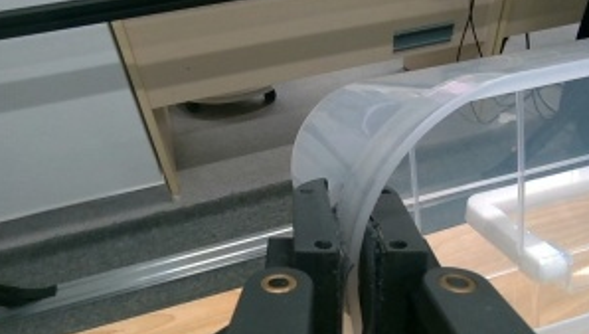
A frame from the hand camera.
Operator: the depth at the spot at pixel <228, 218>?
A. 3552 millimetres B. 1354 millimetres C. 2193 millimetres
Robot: B. 1354 millimetres
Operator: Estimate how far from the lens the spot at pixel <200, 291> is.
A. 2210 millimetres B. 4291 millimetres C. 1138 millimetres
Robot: C. 1138 millimetres
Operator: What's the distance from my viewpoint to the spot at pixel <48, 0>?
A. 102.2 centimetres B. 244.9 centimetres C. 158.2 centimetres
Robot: A. 102.2 centimetres
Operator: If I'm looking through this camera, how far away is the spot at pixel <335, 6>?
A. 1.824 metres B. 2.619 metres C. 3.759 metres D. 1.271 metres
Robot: D. 1.271 metres
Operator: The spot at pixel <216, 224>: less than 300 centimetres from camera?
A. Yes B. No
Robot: A. Yes
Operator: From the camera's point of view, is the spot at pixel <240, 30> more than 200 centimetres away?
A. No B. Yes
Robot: A. No
